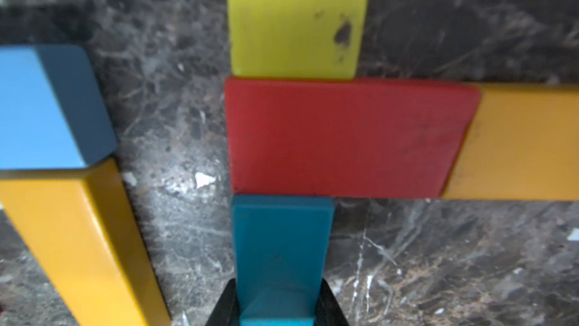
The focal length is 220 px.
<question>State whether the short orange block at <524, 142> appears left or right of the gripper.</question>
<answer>right</answer>
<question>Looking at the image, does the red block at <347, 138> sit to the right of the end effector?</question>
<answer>yes</answer>
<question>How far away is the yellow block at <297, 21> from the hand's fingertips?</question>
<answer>0.093 metres</answer>
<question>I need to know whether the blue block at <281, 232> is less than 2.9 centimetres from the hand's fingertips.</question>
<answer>no</answer>
